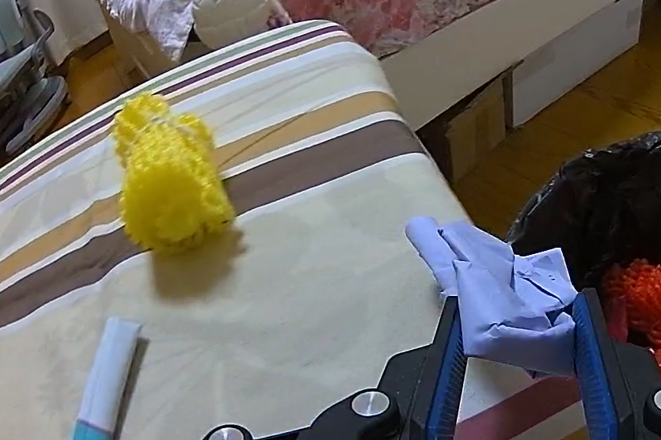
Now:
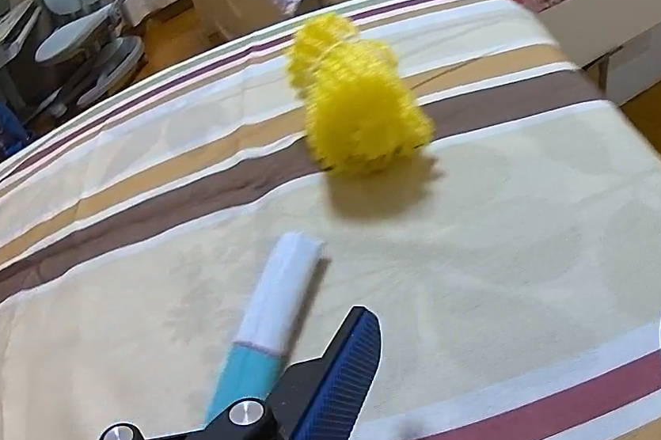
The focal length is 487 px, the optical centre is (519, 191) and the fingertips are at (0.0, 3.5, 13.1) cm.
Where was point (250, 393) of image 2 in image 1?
out of view
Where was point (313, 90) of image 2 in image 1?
[125, 176]
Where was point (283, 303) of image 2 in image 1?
[109, 384]
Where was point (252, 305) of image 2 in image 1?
[88, 385]
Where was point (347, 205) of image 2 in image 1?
[167, 284]
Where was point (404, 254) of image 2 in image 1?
[208, 334]
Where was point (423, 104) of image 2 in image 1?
[242, 171]
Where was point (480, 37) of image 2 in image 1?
[314, 88]
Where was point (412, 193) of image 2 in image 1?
[220, 269]
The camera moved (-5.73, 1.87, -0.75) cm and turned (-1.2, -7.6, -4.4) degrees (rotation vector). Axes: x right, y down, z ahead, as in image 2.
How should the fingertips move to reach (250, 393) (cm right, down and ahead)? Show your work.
In image 1: out of view, so can't triangulate
Depth ~ 12.5 cm
Right of the camera ~ -8.4 cm
Down from the camera ~ 6.3 cm
From the fingertips = (right, down, depth) - fingertips = (-8.4, 6.3, 12.5) - (0.0, 3.5, 13.1) = (-8.4, 2.8, -0.6) cm
Between the fingers? no
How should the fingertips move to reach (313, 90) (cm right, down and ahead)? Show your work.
In image 1: (125, 176)
Lens distortion: too large to triangulate
Depth ~ 17.8 cm
Right of the camera ~ -8.2 cm
Down from the camera ~ -4.0 cm
From the fingertips = (right, down, depth) - fingertips = (-8.2, -4.0, 17.8) - (0.0, 3.5, 13.1) = (-8.2, -7.5, 4.7) cm
Between the fingers? no
